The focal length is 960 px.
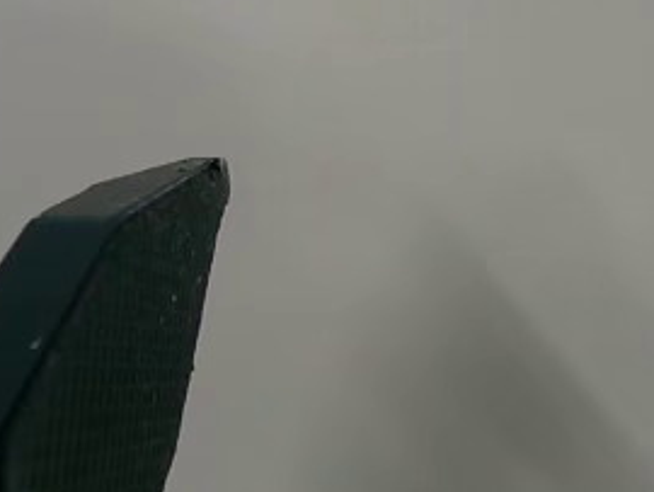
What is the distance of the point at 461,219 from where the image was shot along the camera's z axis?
0.497 ft

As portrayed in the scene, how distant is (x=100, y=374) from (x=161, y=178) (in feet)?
0.085

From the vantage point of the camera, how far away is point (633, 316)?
0.140m

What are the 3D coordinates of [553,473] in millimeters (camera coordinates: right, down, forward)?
(29, 30, 125)

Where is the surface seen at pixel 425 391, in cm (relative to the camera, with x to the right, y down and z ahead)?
(1.4, 2.0, 13.2)

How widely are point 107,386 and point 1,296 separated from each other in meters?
0.011

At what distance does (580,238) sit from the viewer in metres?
0.150

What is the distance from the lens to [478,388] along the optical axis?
5.21 inches

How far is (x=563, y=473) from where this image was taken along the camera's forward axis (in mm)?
125

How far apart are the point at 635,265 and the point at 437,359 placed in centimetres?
3.7

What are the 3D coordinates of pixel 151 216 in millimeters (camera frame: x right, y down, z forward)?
(-15, -3, 85)

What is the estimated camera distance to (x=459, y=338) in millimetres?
137

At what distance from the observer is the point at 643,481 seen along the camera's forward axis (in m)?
0.124

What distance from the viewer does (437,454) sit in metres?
0.126

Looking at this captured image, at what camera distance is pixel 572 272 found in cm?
14.5
